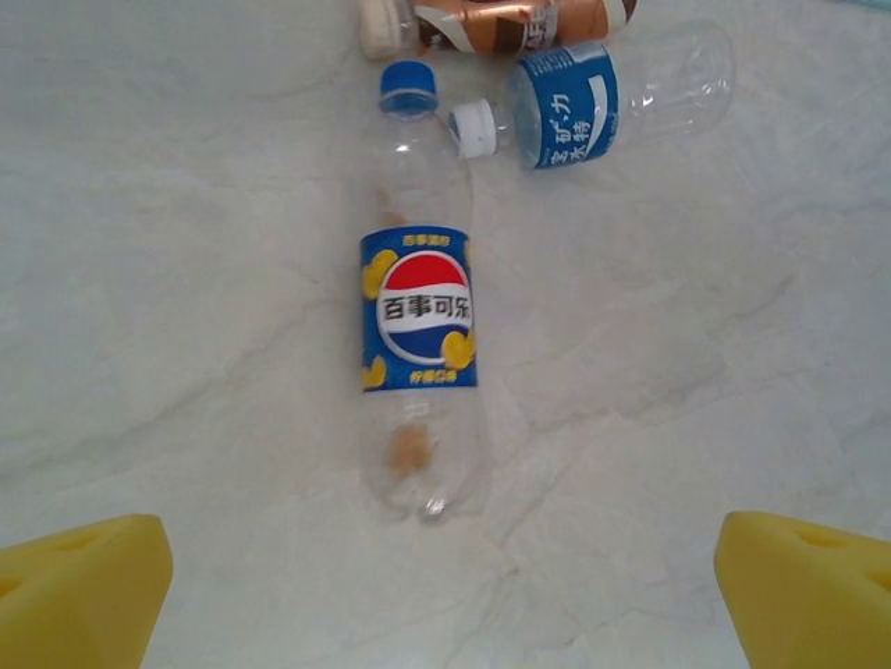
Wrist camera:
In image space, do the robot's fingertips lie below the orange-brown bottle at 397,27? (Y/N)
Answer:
Y
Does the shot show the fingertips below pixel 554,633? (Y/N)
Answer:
N
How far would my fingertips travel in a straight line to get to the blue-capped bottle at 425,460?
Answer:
21.4 cm
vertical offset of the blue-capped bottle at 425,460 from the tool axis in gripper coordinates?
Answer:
12.3 cm down
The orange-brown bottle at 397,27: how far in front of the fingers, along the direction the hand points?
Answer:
27.7 cm
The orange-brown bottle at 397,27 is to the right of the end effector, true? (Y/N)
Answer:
N
